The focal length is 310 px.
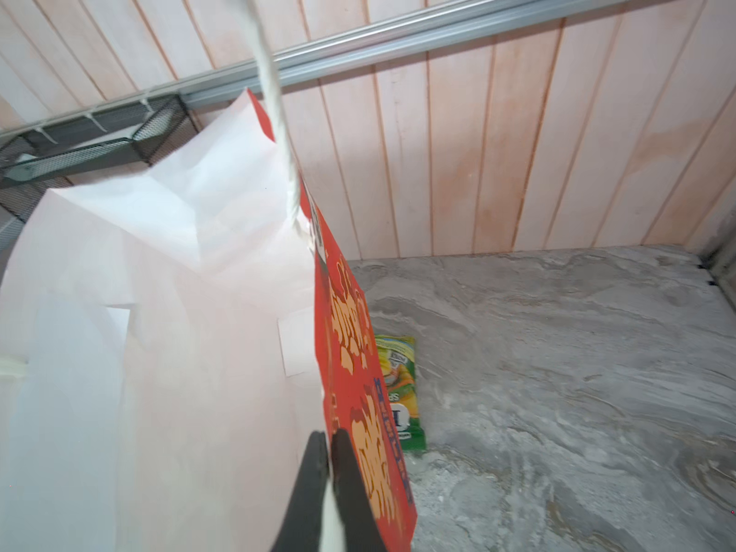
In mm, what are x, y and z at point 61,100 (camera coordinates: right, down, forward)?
(-500, -271, 435)

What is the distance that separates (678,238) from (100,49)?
912 millimetres

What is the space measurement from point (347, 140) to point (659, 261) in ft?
1.707

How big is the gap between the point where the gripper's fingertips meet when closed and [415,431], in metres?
0.380

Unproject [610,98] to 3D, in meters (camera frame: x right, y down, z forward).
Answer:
(0.289, -0.202, 0.414)

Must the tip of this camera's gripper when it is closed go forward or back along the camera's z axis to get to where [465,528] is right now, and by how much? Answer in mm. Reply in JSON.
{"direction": "forward", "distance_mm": 292}

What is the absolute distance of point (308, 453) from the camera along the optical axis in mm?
80

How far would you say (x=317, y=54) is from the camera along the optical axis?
34.5cm

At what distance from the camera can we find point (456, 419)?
1.494 ft

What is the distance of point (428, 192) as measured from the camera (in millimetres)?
529

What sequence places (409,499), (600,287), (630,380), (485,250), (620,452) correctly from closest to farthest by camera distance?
(409,499) → (620,452) → (630,380) → (600,287) → (485,250)

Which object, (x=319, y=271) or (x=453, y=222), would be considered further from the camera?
(x=453, y=222)

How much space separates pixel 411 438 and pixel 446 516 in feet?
0.282

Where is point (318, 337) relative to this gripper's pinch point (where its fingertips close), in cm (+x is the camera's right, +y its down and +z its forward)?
(-0.2, -3.1, 0.1)

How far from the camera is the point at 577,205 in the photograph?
527mm

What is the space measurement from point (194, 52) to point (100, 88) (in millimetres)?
182

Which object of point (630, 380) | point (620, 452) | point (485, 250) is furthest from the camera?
point (485, 250)

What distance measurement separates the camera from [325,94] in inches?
16.69

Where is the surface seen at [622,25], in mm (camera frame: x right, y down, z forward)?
(264, -247, 362)

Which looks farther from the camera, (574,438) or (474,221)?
(474,221)

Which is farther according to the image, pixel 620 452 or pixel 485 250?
pixel 485 250

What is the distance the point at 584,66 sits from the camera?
0.389m

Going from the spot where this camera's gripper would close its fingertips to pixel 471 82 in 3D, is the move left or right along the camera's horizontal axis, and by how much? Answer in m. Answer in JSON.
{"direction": "right", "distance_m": 0.142}

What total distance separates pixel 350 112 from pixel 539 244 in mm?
395

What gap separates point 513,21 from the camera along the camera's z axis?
0.319 m

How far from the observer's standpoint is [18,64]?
0.399 metres

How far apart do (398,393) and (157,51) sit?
567 mm
